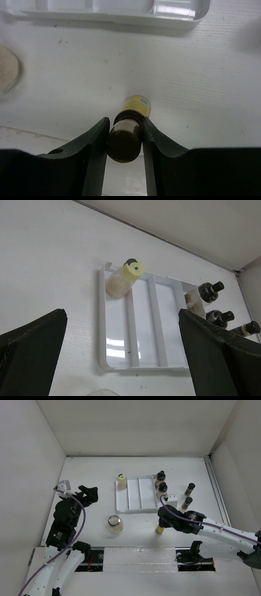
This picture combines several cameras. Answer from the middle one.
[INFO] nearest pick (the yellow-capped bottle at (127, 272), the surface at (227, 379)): surface at (227, 379)
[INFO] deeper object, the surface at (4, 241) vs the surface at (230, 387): surface at (4, 241)
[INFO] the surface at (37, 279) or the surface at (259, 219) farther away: surface at (259, 219)
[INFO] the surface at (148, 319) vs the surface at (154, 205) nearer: surface at (148, 319)
